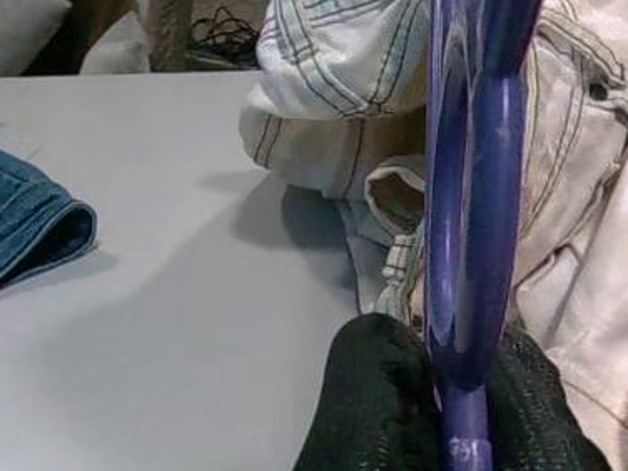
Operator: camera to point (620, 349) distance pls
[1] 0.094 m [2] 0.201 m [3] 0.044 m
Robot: 2
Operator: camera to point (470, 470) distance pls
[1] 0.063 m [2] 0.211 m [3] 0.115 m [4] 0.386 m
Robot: 1
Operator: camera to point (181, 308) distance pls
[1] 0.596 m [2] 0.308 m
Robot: 2
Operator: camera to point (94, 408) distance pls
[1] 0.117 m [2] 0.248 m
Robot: 2
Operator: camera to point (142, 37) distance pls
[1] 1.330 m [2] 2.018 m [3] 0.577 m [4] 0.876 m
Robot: 1
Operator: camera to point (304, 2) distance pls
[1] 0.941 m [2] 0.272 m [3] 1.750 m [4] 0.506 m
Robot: 2
